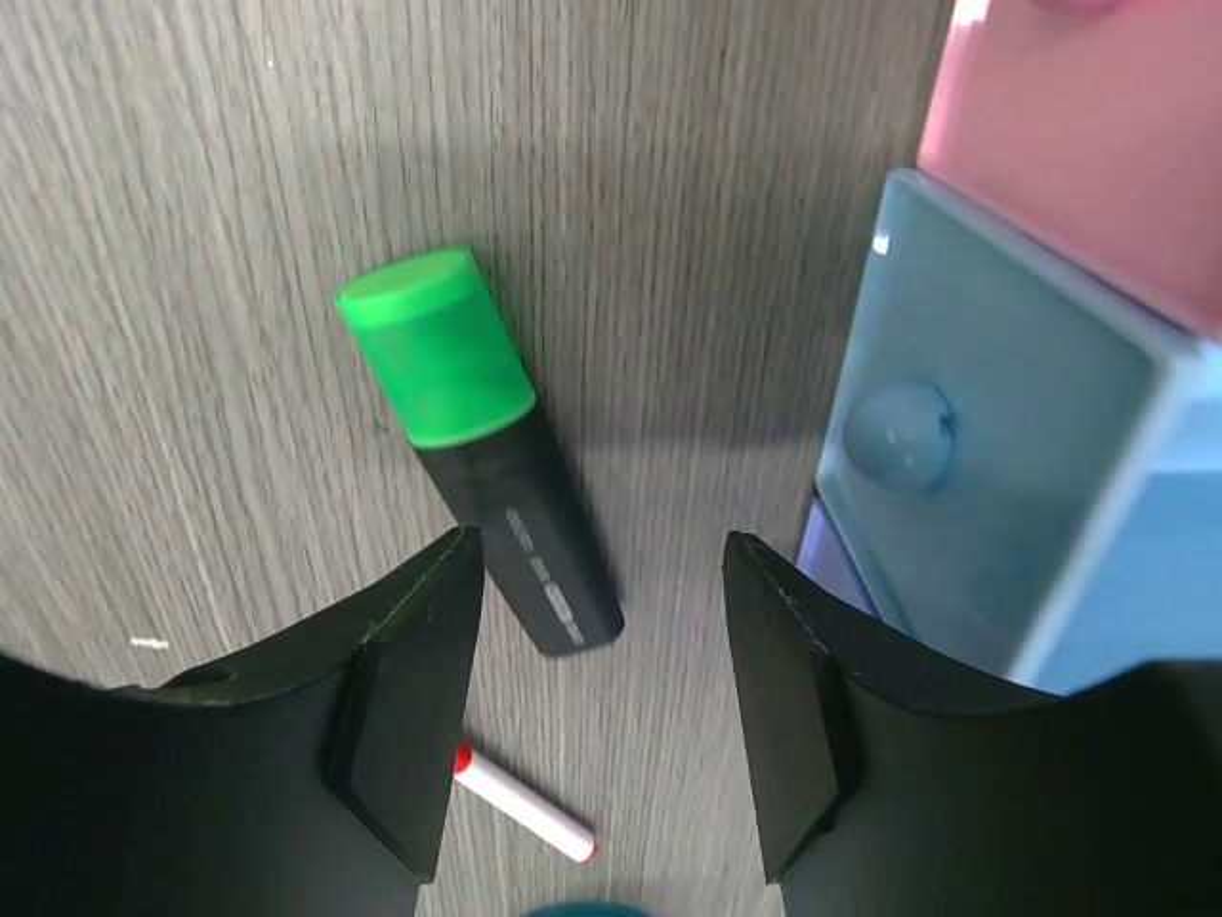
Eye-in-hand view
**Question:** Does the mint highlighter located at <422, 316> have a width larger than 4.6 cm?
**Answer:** No

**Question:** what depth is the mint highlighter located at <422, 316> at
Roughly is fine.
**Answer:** 13 cm

